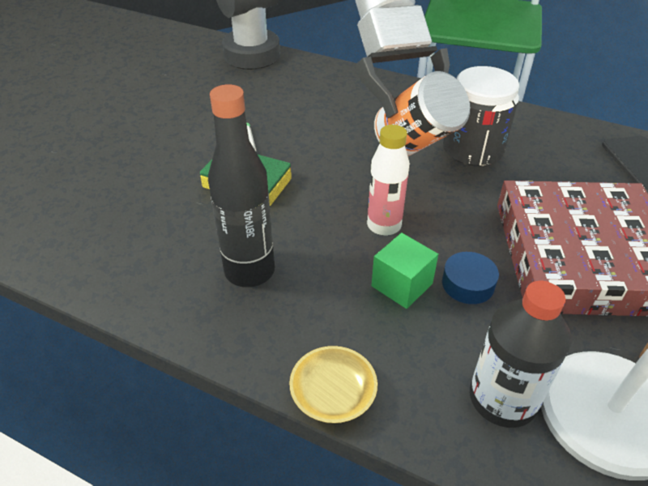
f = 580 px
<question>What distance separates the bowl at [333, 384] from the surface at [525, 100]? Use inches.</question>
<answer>It's about 95.4 inches.</answer>
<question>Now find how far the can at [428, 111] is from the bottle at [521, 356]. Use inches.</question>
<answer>My estimate is 12.3 inches.</answer>
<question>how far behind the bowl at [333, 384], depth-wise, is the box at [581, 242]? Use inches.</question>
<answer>By about 3.4 inches.</answer>
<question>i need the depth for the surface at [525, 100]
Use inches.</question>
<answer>It's about 104.9 inches away.</answer>
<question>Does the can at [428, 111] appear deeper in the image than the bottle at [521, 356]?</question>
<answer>yes</answer>
